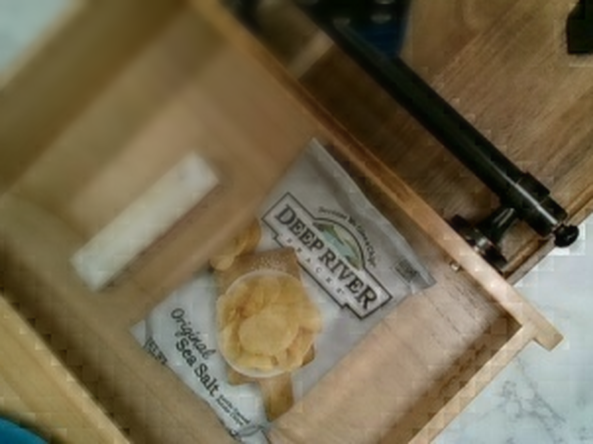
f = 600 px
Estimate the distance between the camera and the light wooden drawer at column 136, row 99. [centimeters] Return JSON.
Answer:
{"value_cm": 45.7}
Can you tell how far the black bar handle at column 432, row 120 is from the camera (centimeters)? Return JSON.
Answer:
{"value_cm": 38.3}
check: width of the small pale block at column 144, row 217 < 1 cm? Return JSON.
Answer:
{"value": false}
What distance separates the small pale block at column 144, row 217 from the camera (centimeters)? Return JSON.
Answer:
{"value_cm": 41.2}
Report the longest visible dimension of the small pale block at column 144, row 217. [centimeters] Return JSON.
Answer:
{"value_cm": 11.3}
